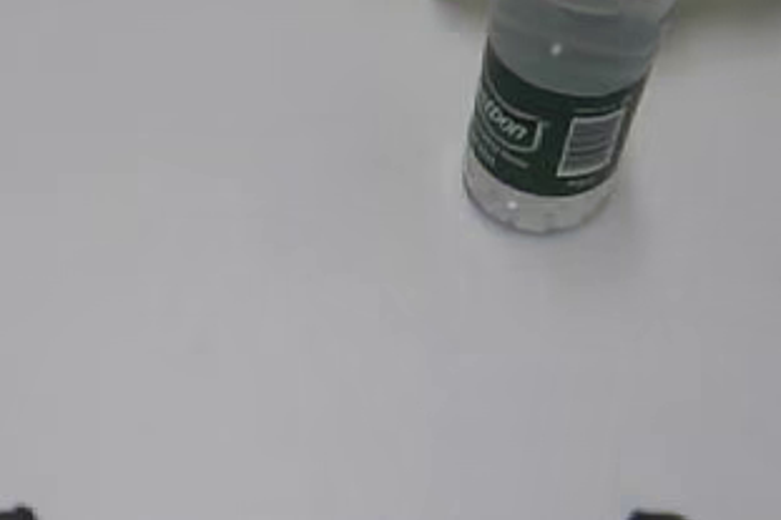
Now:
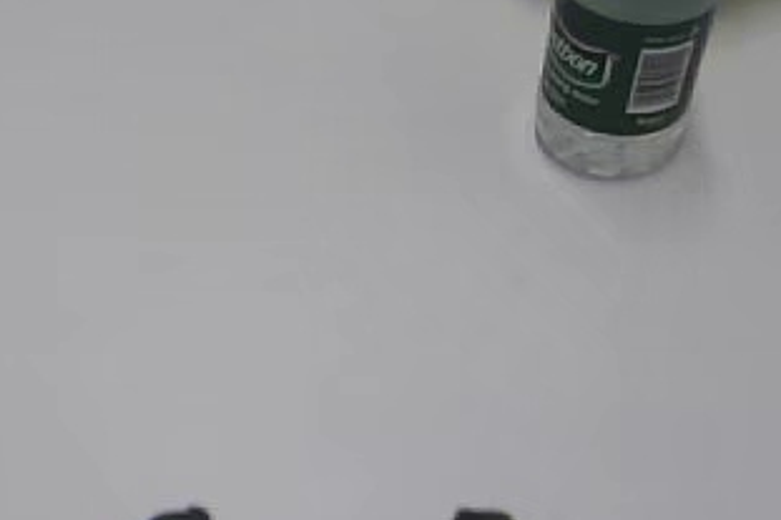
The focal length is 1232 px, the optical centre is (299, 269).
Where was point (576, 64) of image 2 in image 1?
[505, 126]
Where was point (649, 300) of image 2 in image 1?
[577, 369]
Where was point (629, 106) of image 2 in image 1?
[559, 170]
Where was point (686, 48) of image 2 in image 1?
[618, 116]
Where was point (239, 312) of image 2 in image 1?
[158, 389]
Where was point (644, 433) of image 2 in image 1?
out of view
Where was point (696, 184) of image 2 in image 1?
[626, 238]
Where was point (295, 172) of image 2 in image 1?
[215, 225]
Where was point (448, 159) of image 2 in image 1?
[374, 210]
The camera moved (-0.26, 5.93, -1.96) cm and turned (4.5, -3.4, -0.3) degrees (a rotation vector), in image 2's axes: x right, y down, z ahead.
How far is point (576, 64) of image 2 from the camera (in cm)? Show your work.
In image 1: (505, 126)
Lens distortion: small
Without the rotation = (505, 126) rotated by (-4.5, 3.4, 0.3) degrees = (580, 224)
Disparity in y = 224 - 64 = 160 px
Pixels from centre = 224 - 269 = -45 px
Depth = (focal length * move down - pixels from centre * move ahead) / disparity = (1232 * 5.93 - (-45) * (-1.96)) / 160 = (7305.76 - 88.2) / 160 = 7217.56 / 160 = 45.1 cm
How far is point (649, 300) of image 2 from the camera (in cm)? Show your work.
In image 1: (577, 369)
Lens distortion: small
Without the rotation = (577, 369) rotated by (-4.5, 3.4, 0.3) degrees = (657, 471)
Disparity in y = 471 - 300 = 171 px
Pixels from centre = 471 - 269 = 202 px
Depth = (focal length * move down - pixels from centre * move ahead) / disparity = (1232 * 5.93 - 202 * (-1.96)) / 171 = (7305.76 - (-395.92)) / 171 = 7701.68 / 171 = 45.0 cm
